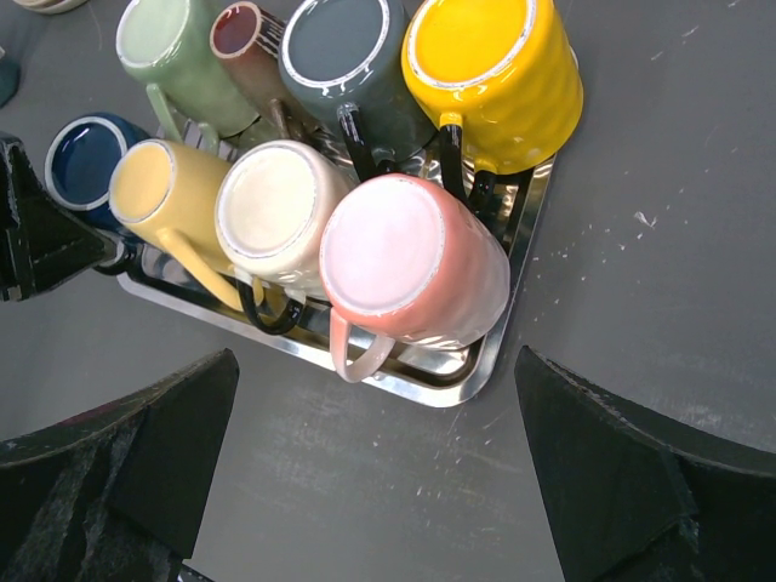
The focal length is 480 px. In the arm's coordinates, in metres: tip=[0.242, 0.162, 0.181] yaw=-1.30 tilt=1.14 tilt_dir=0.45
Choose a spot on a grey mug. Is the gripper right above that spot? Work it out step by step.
Grey mug: at (341, 50)
Where the gripper would land: (476, 383)
Gap right in the image ≈ -0.054 m
Gap up in the image ≈ 0.187 m
Image right, in the arm's axes = (cos(yaw), sin(yaw)) = (cos(-1.30), sin(-1.30)) = (0.267, -0.964)
Image up, in the arm's axes = (-sin(yaw), cos(yaw)) = (0.964, 0.267)
Move = gap right × image right + gap up × image up = -0.054 × (0.267, -0.964) + 0.187 × (0.964, 0.267) = (0.166, 0.102) m
Target = tip + move = (0.242, 0.162) + (0.166, 0.102) = (0.408, 0.264) m
Distance to move = √(0.166² + 0.102²) = 0.195 m
Lined up (within 0.02 m)? 0.195 ≥ 0.02, so no
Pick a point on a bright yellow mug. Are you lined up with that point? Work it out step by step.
Bright yellow mug: at (485, 67)
Where the gripper would land: (476, 383)
Gap right in the image ≈ 0.029 m
Gap up in the image ≈ 0.149 m
Image right, in the arm's axes = (cos(yaw), sin(yaw)) = (cos(-1.30), sin(-1.30)) = (0.267, -0.964)
Image up, in the arm's axes = (-sin(yaw), cos(yaw)) = (0.964, 0.267)
Move = gap right × image right + gap up × image up = 0.029 × (0.267, -0.964) + 0.149 × (0.964, 0.267) = (0.151, 0.012) m
Target = tip + move = (0.242, 0.162) + (0.151, 0.012) = (0.393, 0.174) m
Distance to move = √(0.151² + 0.012²) = 0.151 m
Lined up (within 0.02 m)? 0.151 ≥ 0.02, so no
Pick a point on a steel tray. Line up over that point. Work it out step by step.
Steel tray: at (491, 365)
Where the gripper would land: (476, 383)
Gap right in the image ≈ 0.009 m
Gap up in the image ≈ 0.011 m
Image right, in the arm's axes = (cos(yaw), sin(yaw)) = (cos(-1.30), sin(-1.30)) = (0.267, -0.964)
Image up, in the arm's axes = (-sin(yaw), cos(yaw)) = (0.964, 0.267)
Move = gap right × image right + gap up × image up = 0.009 × (0.267, -0.964) + 0.011 × (0.964, 0.267) = (0.013, -0.006) m
Target = tip + move = (0.242, 0.162) + (0.013, -0.006) = (0.255, 0.156) m
Distance to move = √(0.013² + (-0.006)²) = 0.014 m
Already lined up (within 0.02 m)? 0.014 < 0.02, so yes
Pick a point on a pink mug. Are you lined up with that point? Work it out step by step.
Pink mug: at (412, 260)
Where the gripper would land: (476, 383)
Gap right in the image ≈ -0.010 m
Gap up in the image ≈ 0.054 m
Image right, in the arm's axes = (cos(yaw), sin(yaw)) = (cos(-1.30), sin(-1.30)) = (0.267, -0.964)
Image up, in the arm's axes = (-sin(yaw), cos(yaw)) = (0.964, 0.267)
Move = gap right × image right + gap up × image up = -0.010 × (0.267, -0.964) + 0.054 × (0.964, 0.267) = (0.049, 0.024) m
Target = tip + move = (0.242, 0.162) + (0.049, 0.024) = (0.291, 0.186) m
Distance to move = √(0.049² + 0.024²) = 0.055 m
Lined up (within 0.02 m)? 0.055 ≥ 0.02, so no
